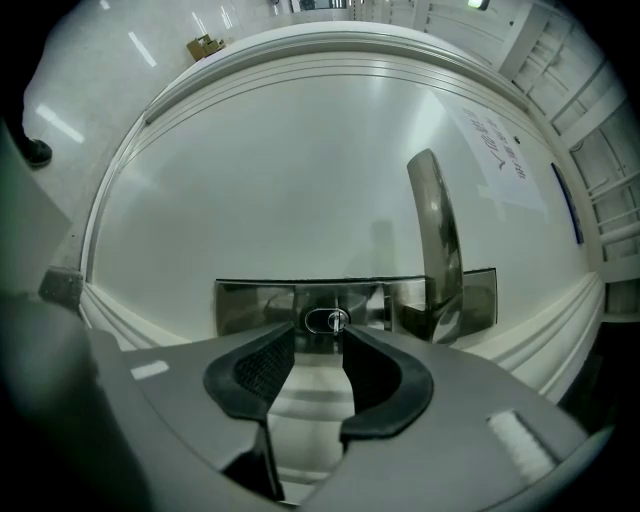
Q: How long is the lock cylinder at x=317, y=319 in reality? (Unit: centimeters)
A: Approx. 4.0 cm.
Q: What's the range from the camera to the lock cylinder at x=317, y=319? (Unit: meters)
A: Approx. 0.128 m.
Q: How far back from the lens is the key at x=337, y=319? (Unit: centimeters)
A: Approx. 12.6 cm.
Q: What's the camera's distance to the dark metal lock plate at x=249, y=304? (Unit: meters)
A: Approx. 0.137 m.
